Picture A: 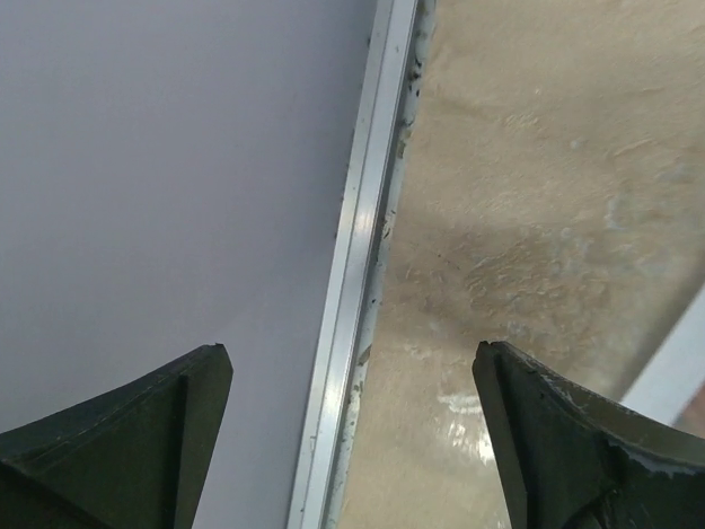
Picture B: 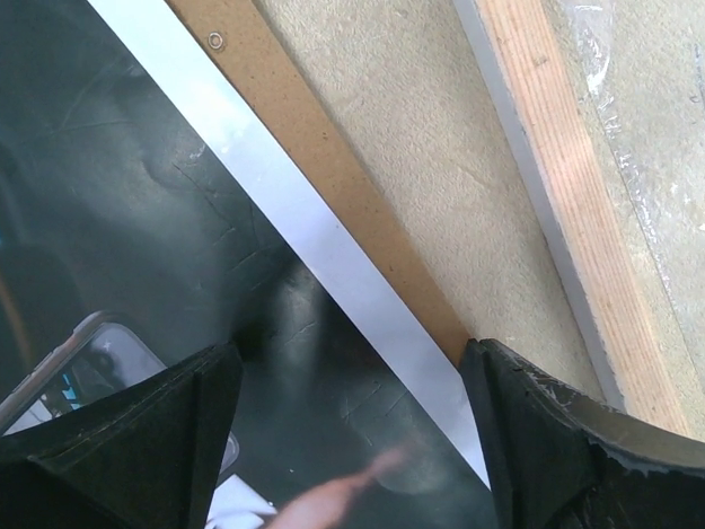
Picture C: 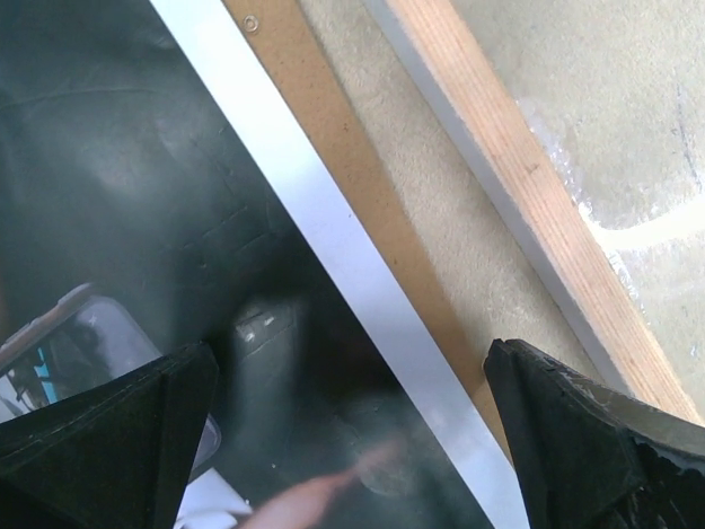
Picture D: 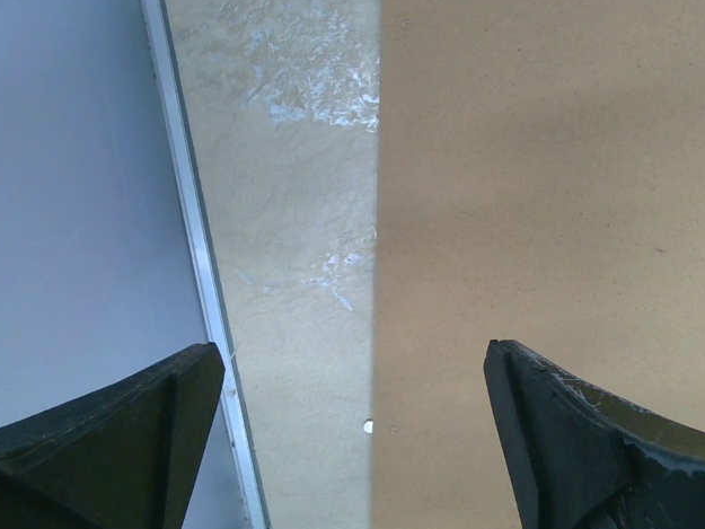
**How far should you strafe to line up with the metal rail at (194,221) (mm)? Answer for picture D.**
112 millimetres to the left

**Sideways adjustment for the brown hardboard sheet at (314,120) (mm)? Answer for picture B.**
11 millimetres to the left

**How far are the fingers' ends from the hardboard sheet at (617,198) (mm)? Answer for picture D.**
181 millimetres

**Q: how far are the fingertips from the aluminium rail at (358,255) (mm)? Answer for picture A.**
58 millimetres

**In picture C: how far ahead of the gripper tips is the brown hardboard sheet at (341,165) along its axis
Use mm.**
39 millimetres

